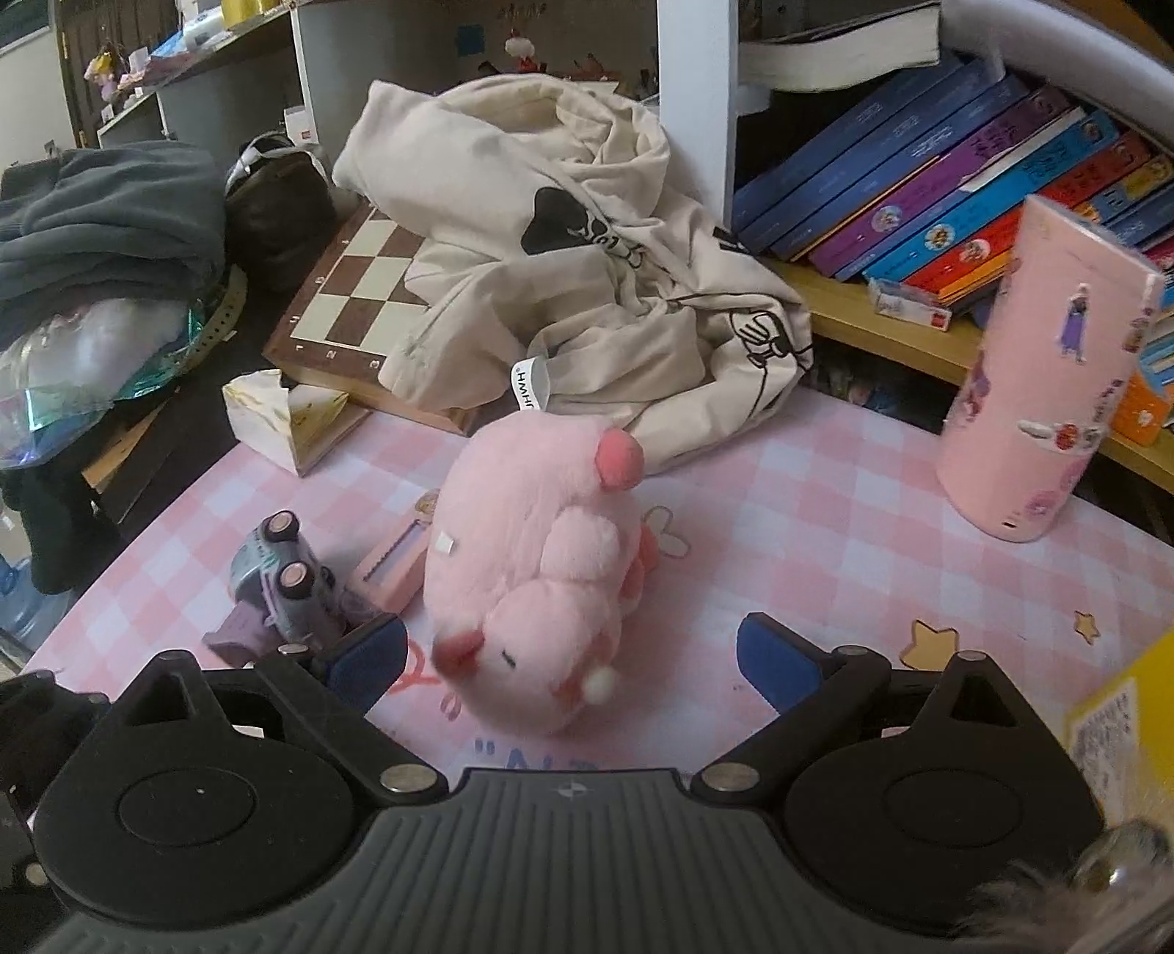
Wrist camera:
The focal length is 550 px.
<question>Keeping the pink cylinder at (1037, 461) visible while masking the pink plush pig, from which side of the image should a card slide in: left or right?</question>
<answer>left</answer>
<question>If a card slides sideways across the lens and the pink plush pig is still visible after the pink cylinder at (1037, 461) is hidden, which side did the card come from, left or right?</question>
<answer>right</answer>
